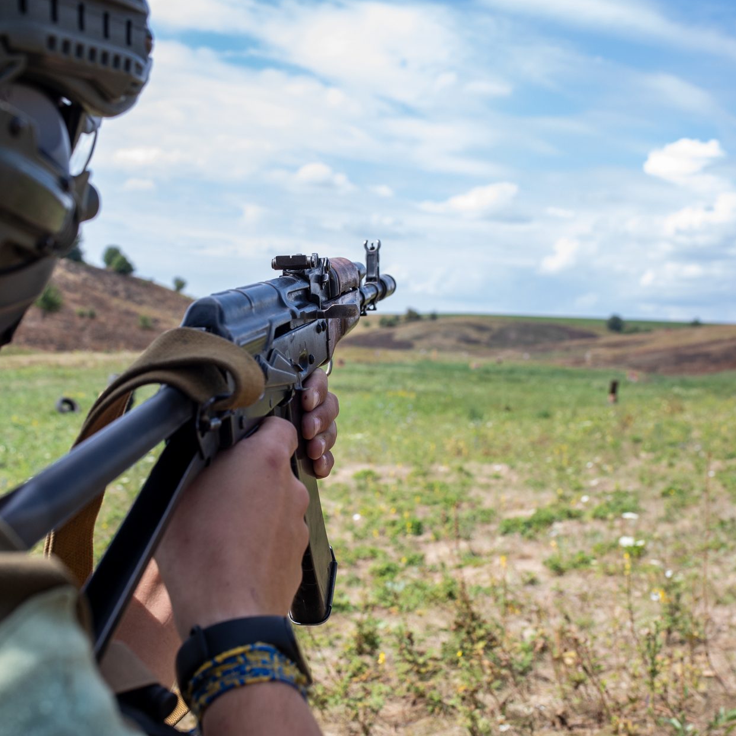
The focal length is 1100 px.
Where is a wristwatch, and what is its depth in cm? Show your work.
Pixel: (234, 639)
Endpoints: (175, 656), (293, 633)
Apparent size = √((293 - 175)² + (656 - 633)²) = 120 px
Physical size ≈ 7.4 cm
Depth = focal length · physical size / apparent size = 1100 · 7.4 / 120 = 67.8 cm
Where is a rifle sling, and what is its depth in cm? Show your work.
Pixel: (179, 371)
Endpoints: (44, 553), (220, 337)
Apparent size = √((220 - 44)² + (553 - 337)²) = 279 px
Physical size ≈ 20.5 cm
Depth = focal length · physical size / apparent size = 1100 · 20.5 / 279 = 80.8 cm
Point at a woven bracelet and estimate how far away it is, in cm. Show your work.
Pixel: (242, 674)
Endpoints: (186, 687), (294, 662)
Apparent size = √((294 - 186)² + (687 - 662)²) = 111 px
Physical size ≈ 6.7 cm
Depth = focal length · physical size / apparent size = 1100 · 6.7 / 111 = 66.4 cm
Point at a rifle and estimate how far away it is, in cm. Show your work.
Pixel: (200, 432)
Endpoints: (85, 593), (378, 242)
Apparent size = √((378 - 85)² + (593 - 242)²) = 457 px
Physical size ≈ 34.6 cm
Depth = focal length · physical size / apparent size = 1100 · 34.6 / 457 = 83.3 cm
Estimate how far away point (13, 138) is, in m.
0.632
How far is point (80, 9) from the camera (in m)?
0.676
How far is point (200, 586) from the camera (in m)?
0.706
